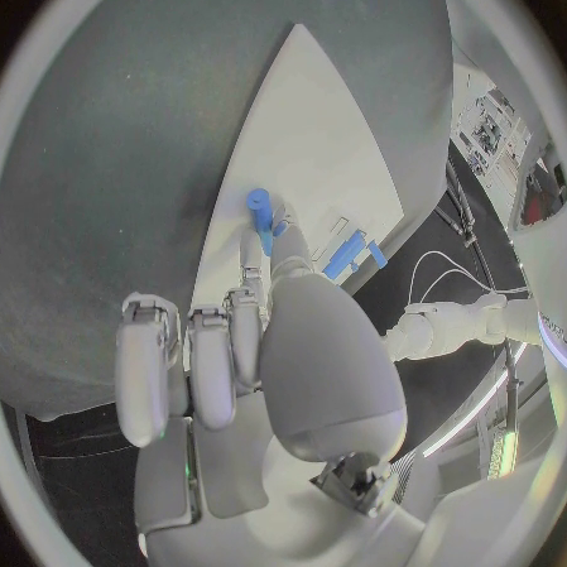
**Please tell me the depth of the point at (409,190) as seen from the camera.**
Roughly 24.1 centimetres.

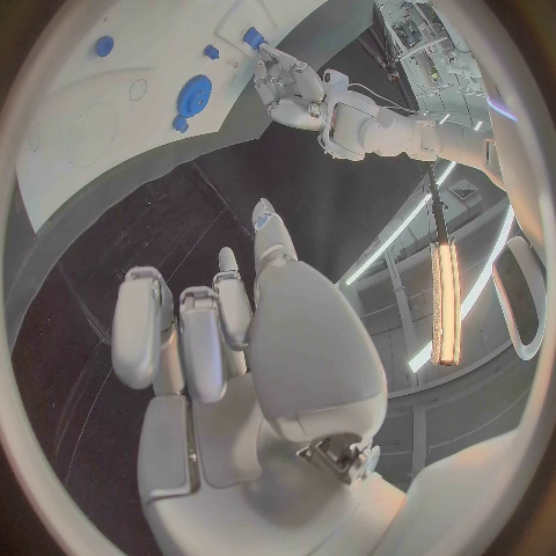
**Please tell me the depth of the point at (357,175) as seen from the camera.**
Roughly 80.5 centimetres.

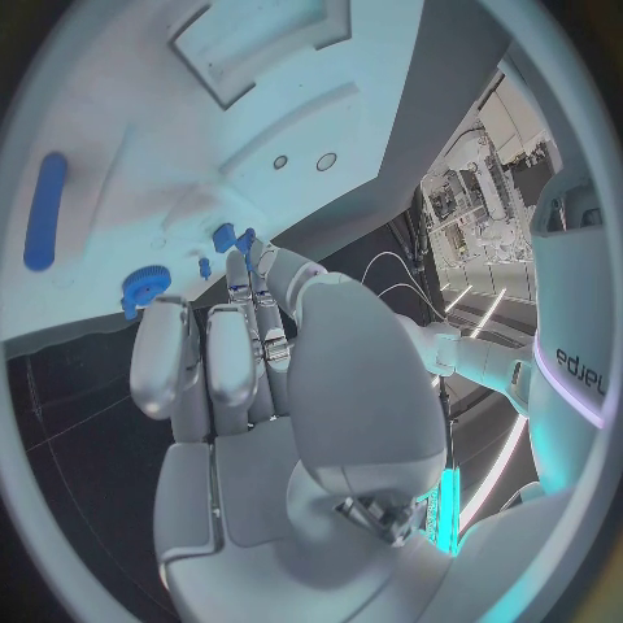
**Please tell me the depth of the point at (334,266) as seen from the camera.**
Roughly 65.5 centimetres.

